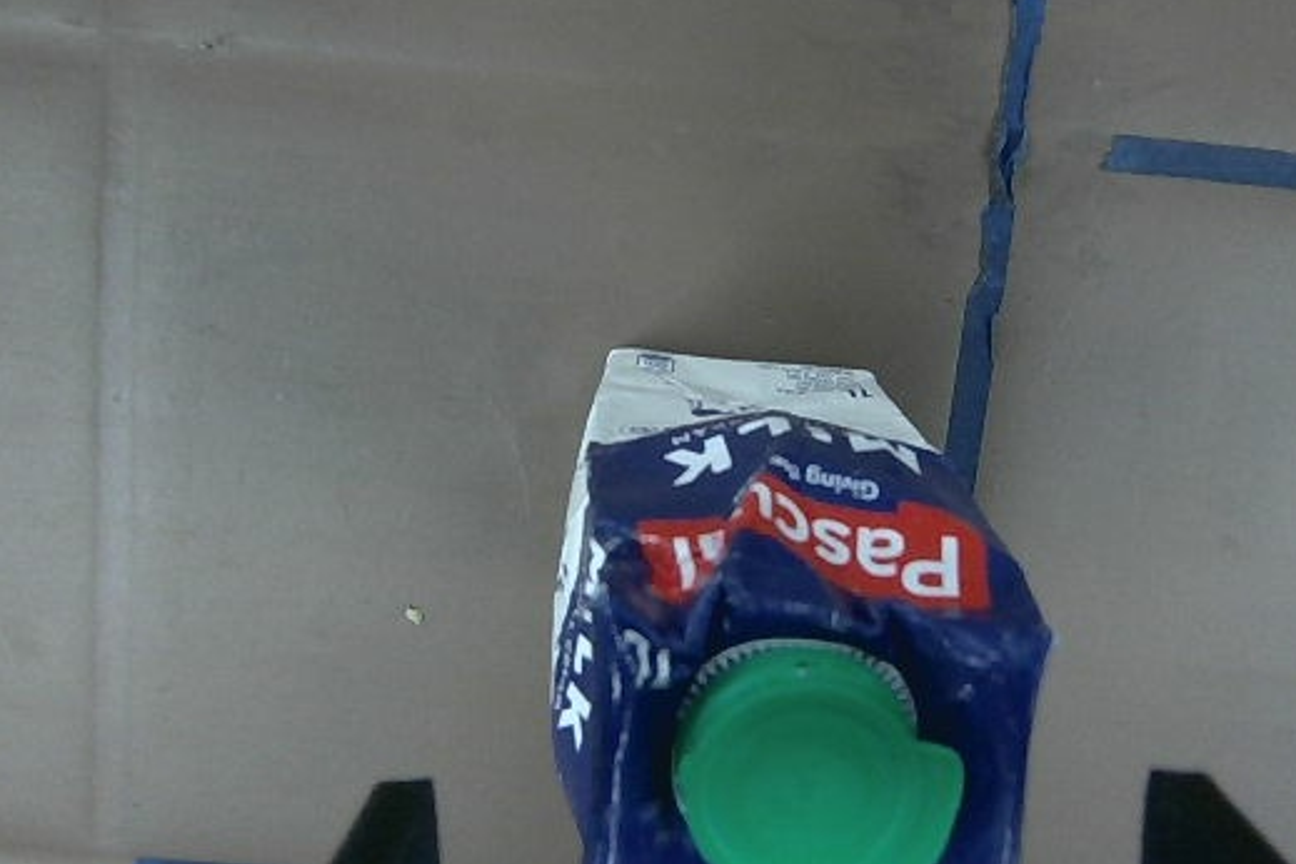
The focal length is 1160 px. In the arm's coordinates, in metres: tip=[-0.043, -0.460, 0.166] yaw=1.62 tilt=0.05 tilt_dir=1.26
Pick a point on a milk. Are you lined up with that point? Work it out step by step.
Milk: at (780, 685)
Spot straight below the gripper: (783, 805)
Offset right in the image ≈ -0.002 m
Offset up in the image ≈ 0.023 m
Image right, in the arm's axes = (cos(yaw), sin(yaw)) = (cos(1.62), sin(1.62)) = (-0.049, 0.999)
Image up, in the arm's axes = (-sin(yaw), cos(yaw)) = (-0.999, -0.049)
Move = offset right × image right + offset up × image up = -0.002 × (-0.049, 0.999) + 0.023 × (-0.999, -0.049) = (-0.023, -0.003) m
Goal = tip + move = (-0.043, -0.460) + (-0.023, -0.003) = (-0.066, -0.463) m
Length of the move = √((-0.023)² + (-0.003)²) = 0.023 m
Lined up (within 0.02 m)? 0.023 ≥ 0.02, so no
